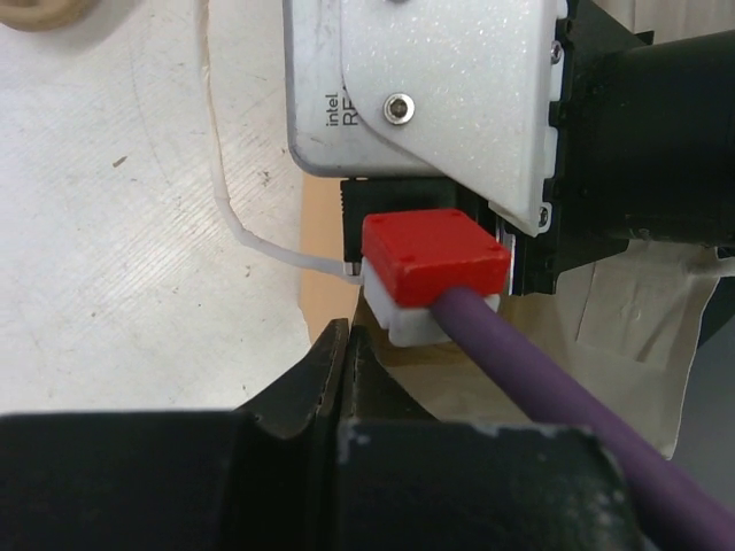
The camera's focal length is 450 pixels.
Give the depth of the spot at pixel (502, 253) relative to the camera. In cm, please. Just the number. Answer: 8.0
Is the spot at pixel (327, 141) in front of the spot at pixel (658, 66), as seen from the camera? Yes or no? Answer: Yes.
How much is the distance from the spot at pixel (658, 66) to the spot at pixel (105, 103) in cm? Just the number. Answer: 36.8
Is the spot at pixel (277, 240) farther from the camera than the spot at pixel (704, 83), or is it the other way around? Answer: spot at pixel (277, 240)
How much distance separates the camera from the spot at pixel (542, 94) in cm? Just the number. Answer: 8.3
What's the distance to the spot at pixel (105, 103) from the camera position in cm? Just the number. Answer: 34.4
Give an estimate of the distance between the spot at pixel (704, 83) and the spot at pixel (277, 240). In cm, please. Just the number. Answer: 31.7
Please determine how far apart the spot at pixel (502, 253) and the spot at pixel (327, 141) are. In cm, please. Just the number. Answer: 3.8
